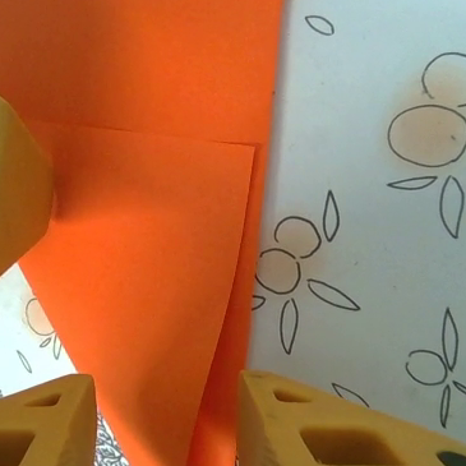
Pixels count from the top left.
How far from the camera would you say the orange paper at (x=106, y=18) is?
11.2 centimetres
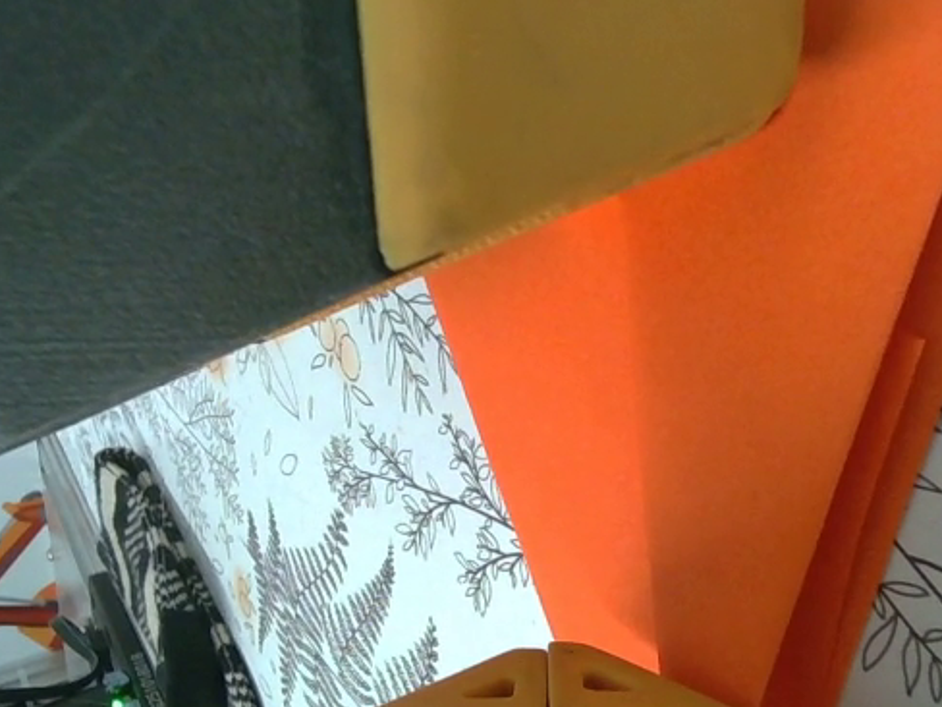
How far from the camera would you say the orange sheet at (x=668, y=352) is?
9.0 centimetres
